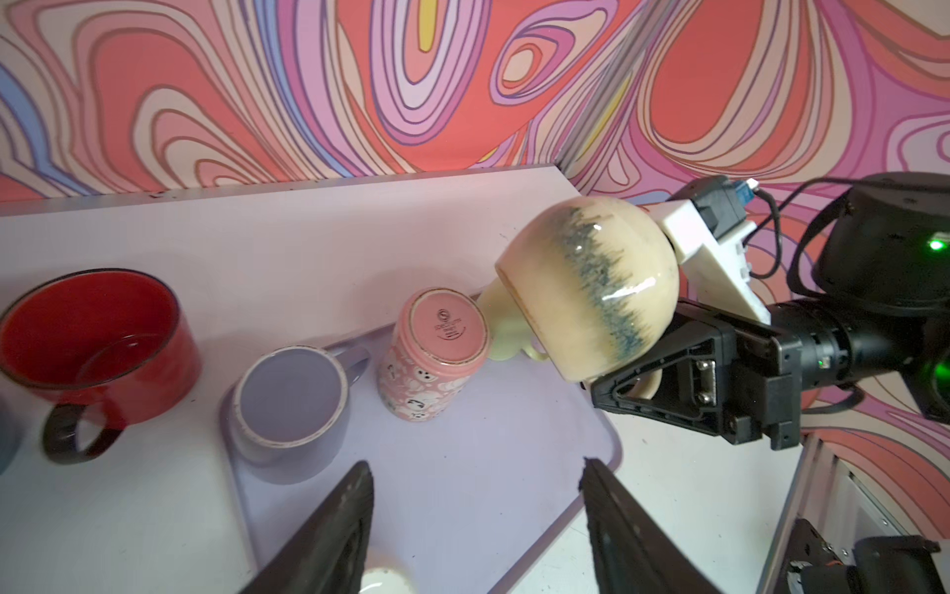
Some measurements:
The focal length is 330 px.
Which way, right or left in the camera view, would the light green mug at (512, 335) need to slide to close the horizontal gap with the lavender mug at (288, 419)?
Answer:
left
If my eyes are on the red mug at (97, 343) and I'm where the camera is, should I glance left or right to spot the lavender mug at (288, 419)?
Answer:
right
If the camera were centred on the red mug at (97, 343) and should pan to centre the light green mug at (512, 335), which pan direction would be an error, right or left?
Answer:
left
